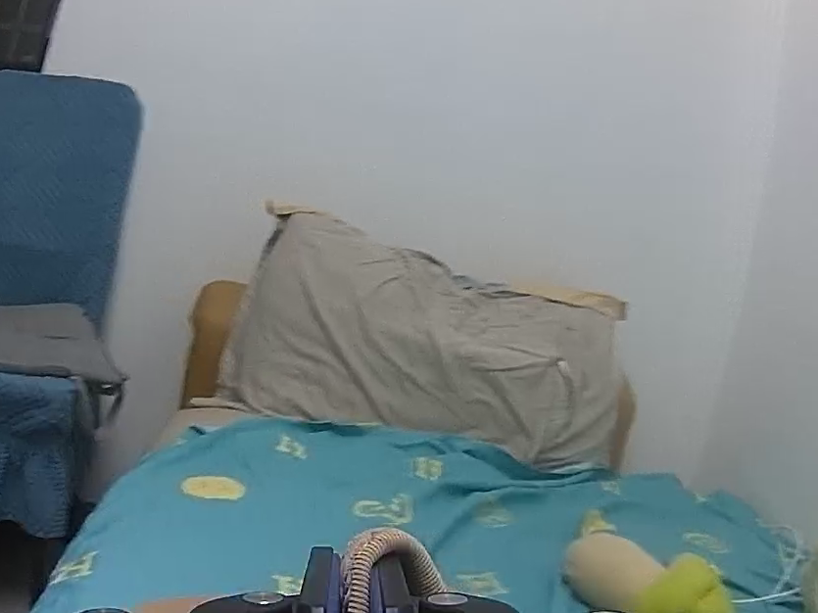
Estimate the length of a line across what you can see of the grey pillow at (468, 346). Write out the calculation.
Physical size: about 67.7 cm
Opposite edges: (242, 303), (620, 376)
Size in the image = sqrt((620 - 242)^2 + (376 - 303)^2) = 385 px
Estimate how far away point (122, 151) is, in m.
1.292
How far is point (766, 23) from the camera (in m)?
1.305
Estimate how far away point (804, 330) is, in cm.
121.2
